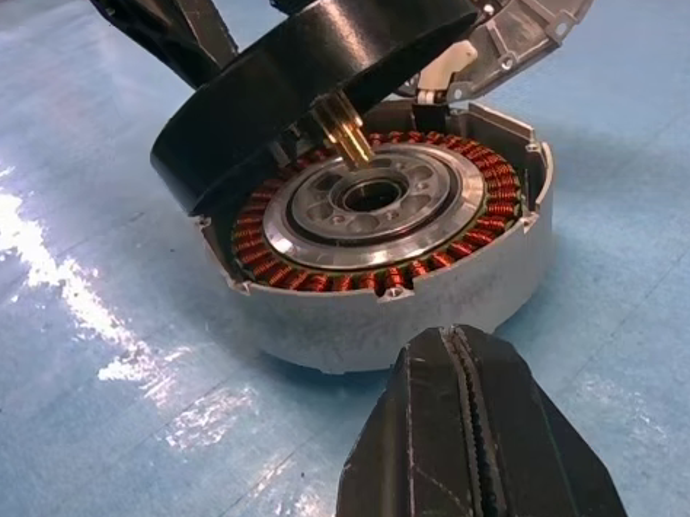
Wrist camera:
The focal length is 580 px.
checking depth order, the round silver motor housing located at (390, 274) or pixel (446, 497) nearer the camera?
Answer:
pixel (446, 497)
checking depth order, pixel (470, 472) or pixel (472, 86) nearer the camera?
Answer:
pixel (470, 472)
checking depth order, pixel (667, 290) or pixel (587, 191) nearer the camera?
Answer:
pixel (667, 290)
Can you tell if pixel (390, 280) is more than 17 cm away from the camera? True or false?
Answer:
false
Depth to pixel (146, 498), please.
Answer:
approximately 13.8 cm
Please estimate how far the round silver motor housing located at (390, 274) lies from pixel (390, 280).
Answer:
approximately 0.2 cm
